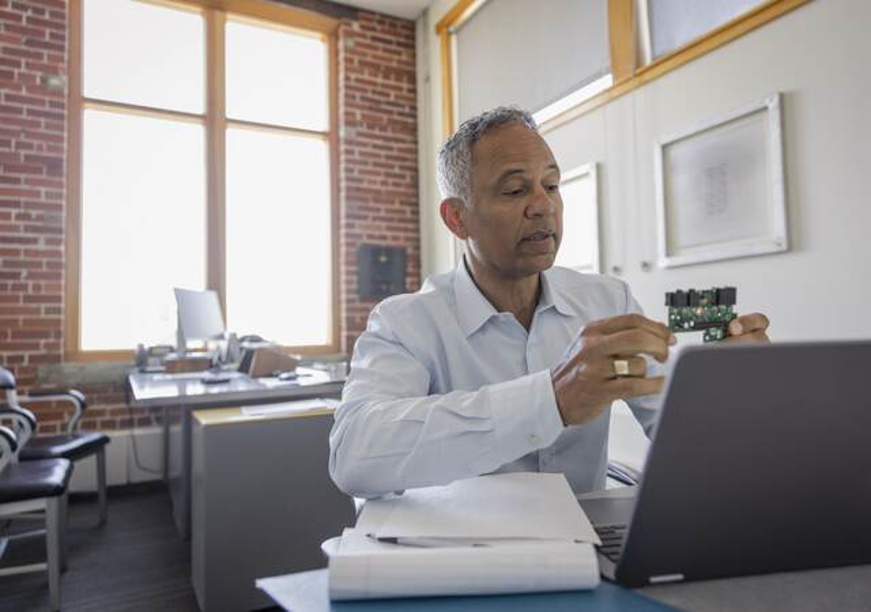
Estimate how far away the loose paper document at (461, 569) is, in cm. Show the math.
Opposite edges: (327, 564), (596, 556)
Real size: about 24.1 cm
Apparent size = sqrt((596 - 327)^2 + (564 - 556)^2) = 269 px
Focal length: about 580 px
Distance = focal length * real size / apparent size = 580 * 24.1 / 269 = 52.0 cm
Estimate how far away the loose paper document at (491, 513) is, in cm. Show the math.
Opposite edges: (357, 516), (587, 516)
Real size: about 26.6 cm
Apparent size = 587 - 357 = 230 px
Distance = focal length * real size / apparent size = 580 * 26.6 / 230 = 67.1 cm
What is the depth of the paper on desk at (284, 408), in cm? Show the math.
Opposite edges: (240, 412), (339, 402)
Real size: about 39.6 cm
Apparent size = sqrt((339 - 240)^2 + (412 - 402)^2) = 100 px
Distance = focal length * real size / apparent size = 580 * 39.6 / 100 = 229.7 cm
